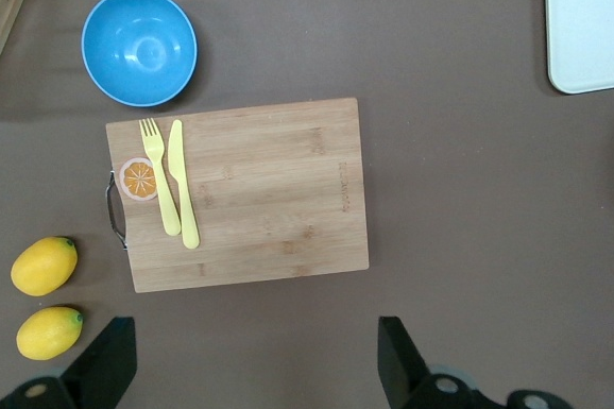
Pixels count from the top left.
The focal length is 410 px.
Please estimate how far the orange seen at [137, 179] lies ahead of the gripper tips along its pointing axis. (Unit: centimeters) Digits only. 37.9
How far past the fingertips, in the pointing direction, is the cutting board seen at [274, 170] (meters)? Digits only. 0.387
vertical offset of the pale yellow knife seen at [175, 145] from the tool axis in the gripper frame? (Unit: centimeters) 6.2 up
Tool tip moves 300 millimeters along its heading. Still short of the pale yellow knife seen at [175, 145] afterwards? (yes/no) Yes
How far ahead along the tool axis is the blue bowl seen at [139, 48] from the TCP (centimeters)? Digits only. 37.2
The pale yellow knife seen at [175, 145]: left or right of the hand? left
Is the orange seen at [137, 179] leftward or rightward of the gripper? left
